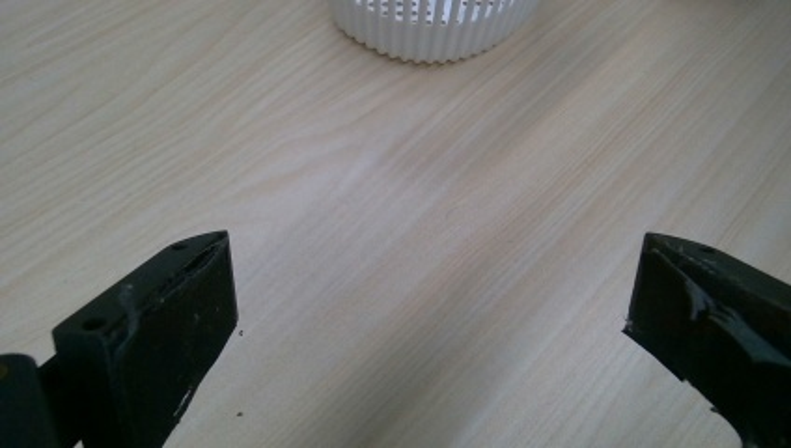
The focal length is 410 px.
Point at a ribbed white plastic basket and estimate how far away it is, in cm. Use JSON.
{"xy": [416, 30], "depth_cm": 20.8}
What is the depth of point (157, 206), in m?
0.19
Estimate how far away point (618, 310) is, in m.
0.18
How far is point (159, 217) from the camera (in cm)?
19.2
